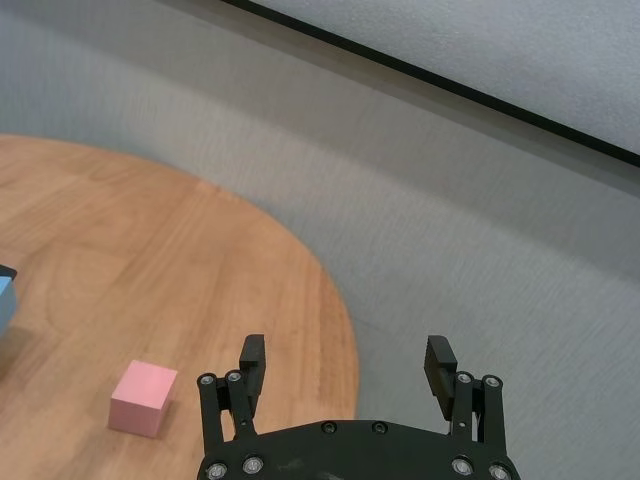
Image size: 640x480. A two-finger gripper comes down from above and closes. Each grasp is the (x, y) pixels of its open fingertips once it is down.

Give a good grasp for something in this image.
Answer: [[100, 398], [182, 417]]

